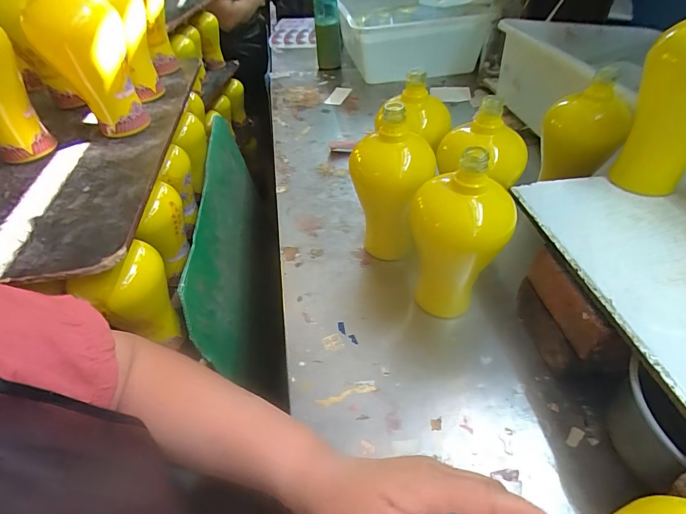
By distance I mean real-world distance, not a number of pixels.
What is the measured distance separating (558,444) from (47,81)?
0.830 m

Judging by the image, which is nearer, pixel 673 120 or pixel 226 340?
pixel 673 120

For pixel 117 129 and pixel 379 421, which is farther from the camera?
pixel 117 129

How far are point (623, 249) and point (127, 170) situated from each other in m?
0.564

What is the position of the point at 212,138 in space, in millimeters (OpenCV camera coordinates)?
(-260, -236, 753)

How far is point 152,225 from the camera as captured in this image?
54.5 cm

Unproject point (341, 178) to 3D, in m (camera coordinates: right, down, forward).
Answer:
(-0.002, -0.146, 0.706)

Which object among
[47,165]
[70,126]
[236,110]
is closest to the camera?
[47,165]

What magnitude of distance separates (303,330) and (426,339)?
15.0cm

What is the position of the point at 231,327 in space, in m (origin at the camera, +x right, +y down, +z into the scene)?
(-0.188, 0.119, 0.640)

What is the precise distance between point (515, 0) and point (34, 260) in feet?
3.251

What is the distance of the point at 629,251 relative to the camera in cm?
37.5

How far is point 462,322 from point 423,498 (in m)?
0.273

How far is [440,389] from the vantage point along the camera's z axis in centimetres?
41.1

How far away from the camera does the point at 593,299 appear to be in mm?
348

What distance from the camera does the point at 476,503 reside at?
22.4 centimetres

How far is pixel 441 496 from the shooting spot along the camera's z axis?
0.229m

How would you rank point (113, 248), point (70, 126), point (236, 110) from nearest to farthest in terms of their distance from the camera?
point (113, 248) < point (70, 126) < point (236, 110)

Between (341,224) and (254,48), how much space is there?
86.3 centimetres

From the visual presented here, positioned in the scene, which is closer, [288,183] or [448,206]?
[448,206]

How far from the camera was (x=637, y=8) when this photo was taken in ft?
3.378

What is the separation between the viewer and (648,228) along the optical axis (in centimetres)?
39.9

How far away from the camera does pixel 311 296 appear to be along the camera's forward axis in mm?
510
